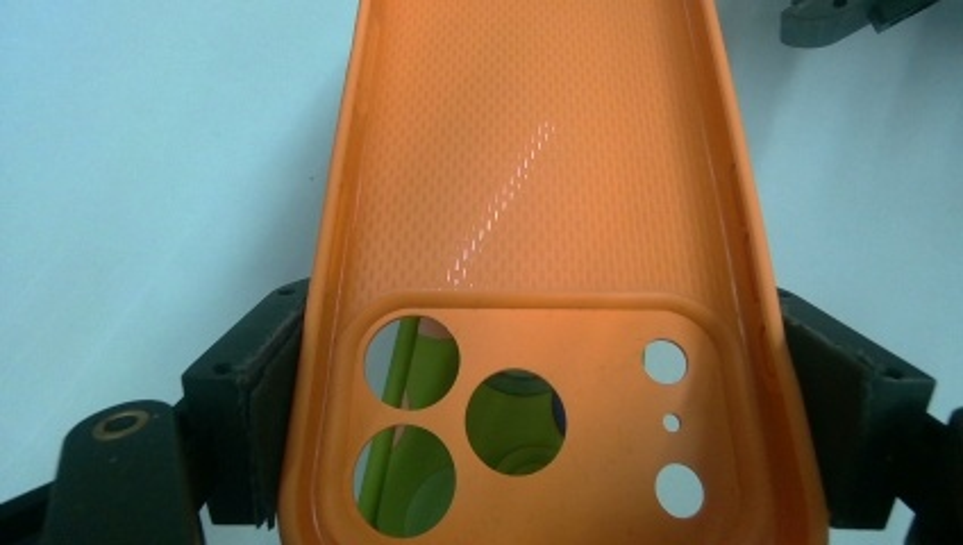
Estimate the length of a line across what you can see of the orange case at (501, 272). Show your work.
Real size ~ 7.1 cm
Opposite edges: (314, 272), (771, 272)
Size in the image = 771 - 314 = 457 px
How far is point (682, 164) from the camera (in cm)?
8.8
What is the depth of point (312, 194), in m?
0.176
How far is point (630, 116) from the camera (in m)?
0.092
